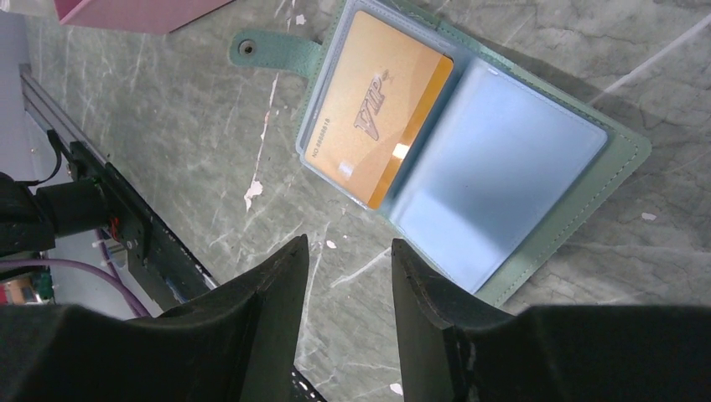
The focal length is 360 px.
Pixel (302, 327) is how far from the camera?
29.1 cm.
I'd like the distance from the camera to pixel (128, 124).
39.1 cm.
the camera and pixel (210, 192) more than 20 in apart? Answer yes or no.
No.
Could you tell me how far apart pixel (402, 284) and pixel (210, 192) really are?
26.9 cm.
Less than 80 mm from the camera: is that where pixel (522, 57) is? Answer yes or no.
No.
